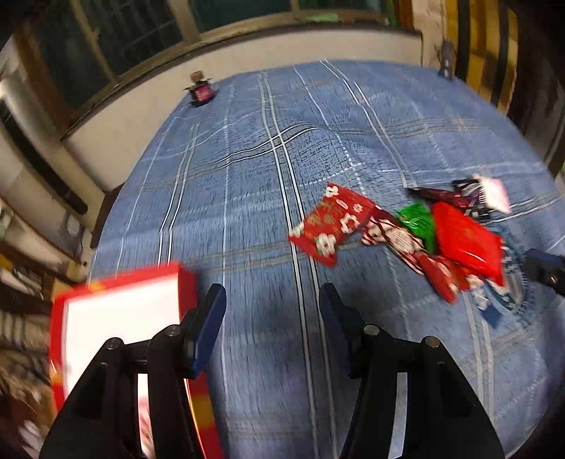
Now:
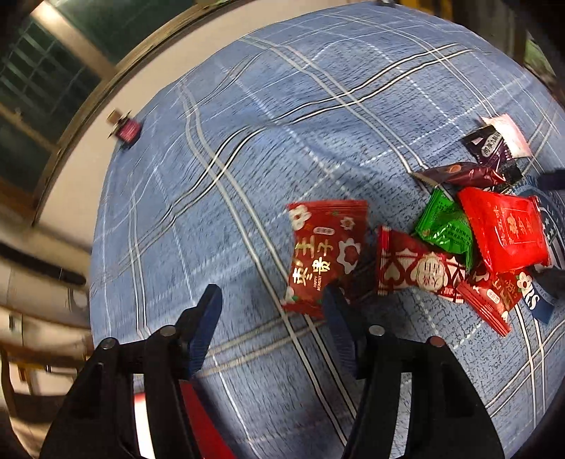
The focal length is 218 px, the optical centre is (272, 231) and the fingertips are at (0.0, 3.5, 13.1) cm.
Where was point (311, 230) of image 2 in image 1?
[334, 199]
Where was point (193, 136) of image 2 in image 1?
[267, 115]
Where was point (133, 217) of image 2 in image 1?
[188, 154]
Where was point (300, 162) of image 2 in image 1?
[337, 155]
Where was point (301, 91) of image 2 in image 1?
[352, 116]
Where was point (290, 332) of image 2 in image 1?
[293, 255]
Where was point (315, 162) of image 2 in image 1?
[346, 157]
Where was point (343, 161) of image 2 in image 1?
[364, 162]
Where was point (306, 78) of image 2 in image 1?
[359, 110]
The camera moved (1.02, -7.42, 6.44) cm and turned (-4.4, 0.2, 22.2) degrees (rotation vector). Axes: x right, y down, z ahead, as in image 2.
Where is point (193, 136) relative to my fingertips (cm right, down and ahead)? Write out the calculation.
Same point in image 1: (267, 115)
Lens distortion: too large to triangulate
Depth by eye: about 23.2 cm
Right of the camera: about -9.5 cm
Down from the camera: about -11.4 cm
From the fingertips = (right, down, depth) - fingertips = (-9.5, -11.4, 23.2) - (0.0, 3.5, 13.1) = (-9.5, -14.9, 10.1) cm
Between the fingers? no
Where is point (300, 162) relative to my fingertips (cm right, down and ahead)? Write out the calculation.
Same point in image 1: (337, 155)
Lens distortion: too large to triangulate
Depth by eye: about 15.9 cm
Right of the camera: about 2.2 cm
Down from the camera: about -5.2 cm
From the fingertips = (right, down, depth) - fingertips = (2.2, -5.2, 15.9) - (0.0, 3.5, 13.1) = (2.2, -8.7, 2.8) cm
Between the fingers? no
